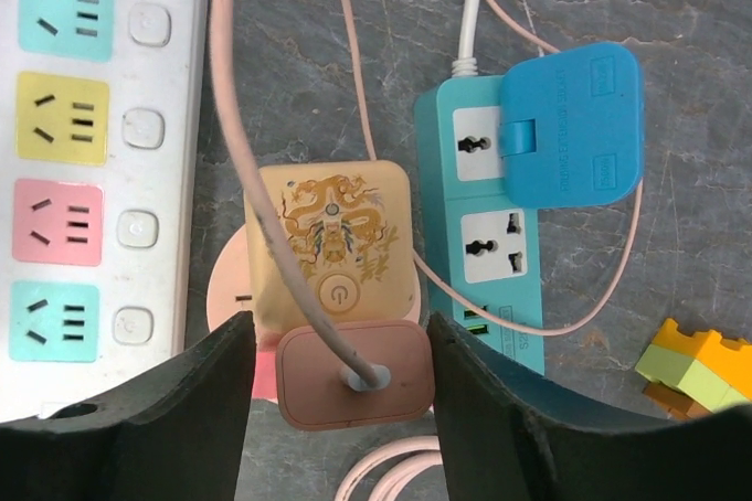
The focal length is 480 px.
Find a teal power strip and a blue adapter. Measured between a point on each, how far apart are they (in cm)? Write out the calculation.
Teal power strip: at (456, 105), depth ≈ 22.0 cm
Blue adapter: at (570, 91), depth ≈ 19.6 cm
Offset in the image plane ≈ 4.1 cm
Depth offset = 22.0 - 19.6 = 2.4 cm
Total distance = sqrt(offset in the image plane^2 + depth offset^2) = sqrt(4.1^2 + 2.4^2) = 4.8 cm
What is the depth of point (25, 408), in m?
0.20
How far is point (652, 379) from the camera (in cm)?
29.1
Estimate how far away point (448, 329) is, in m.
0.12
